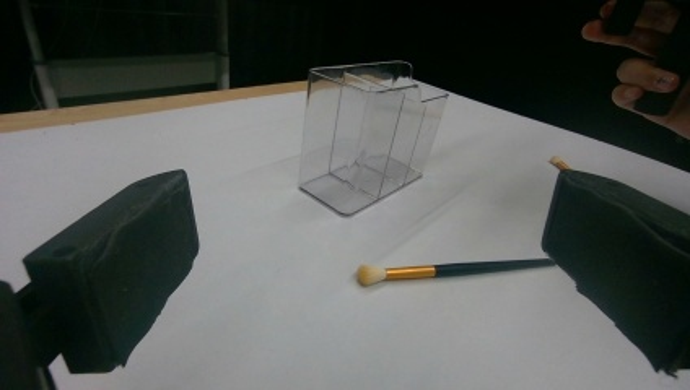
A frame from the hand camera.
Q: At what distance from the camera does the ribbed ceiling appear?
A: Not visible.
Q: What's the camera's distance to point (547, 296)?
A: 242 mm.
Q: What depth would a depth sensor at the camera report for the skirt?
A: Can't see any skirt.
